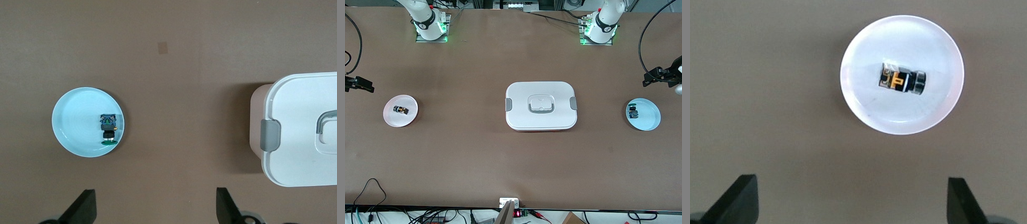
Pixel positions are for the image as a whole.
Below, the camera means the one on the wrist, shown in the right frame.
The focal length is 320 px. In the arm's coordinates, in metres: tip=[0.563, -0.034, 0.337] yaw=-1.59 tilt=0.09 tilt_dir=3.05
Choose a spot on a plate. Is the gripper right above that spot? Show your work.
Plate: at (899, 114)
Going straight down, the gripper lands at: (868, 61)
Gap right in the picture ≈ 0.047 m
Gap up in the picture ≈ -0.088 m
Picture right, in the arm's axes = (cos(yaw), sin(yaw)) = (cos(-1.59), sin(-1.59)) = (-0.019, -1.000)
Picture up, in the arm's axes = (-sin(yaw), cos(yaw)) = (1.000, -0.019)
Move = gap right × picture right + gap up × picture up = 0.047 × (-0.019, -1.000) + (-0.088) × (1.000, -0.019) = (-0.089, -0.045) m
Target = tip + move = (0.563, -0.034) + (-0.089, -0.045) = (0.474, -0.079) m
Length of the move = √((-0.089)² + (-0.045)²) = 0.100 m
Lined up (within 0.02 m)? 0.100 ≥ 0.02, so no
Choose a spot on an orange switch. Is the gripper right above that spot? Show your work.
Orange switch: at (903, 81)
Going straight down, the gripper lands at: (868, 61)
Gap right in the picture ≈ 0.050 m
Gap up in the picture ≈ -0.024 m
Picture right, in the arm's axes = (cos(yaw), sin(yaw)) = (cos(-1.59), sin(-1.59)) = (-0.019, -1.000)
Picture up, in the arm's axes = (-sin(yaw), cos(yaw)) = (1.000, -0.019)
Move = gap right × picture right + gap up × picture up = 0.050 × (-0.019, -1.000) + (-0.024) × (1.000, -0.019) = (-0.025, -0.050) m
Target = tip + move = (0.563, -0.034) + (-0.025, -0.050) = (0.538, -0.084) m
Length of the move = √((-0.025)² + (-0.050)²) = 0.056 m
Lined up (within 0.02 m)? 0.056 ≥ 0.02, so no
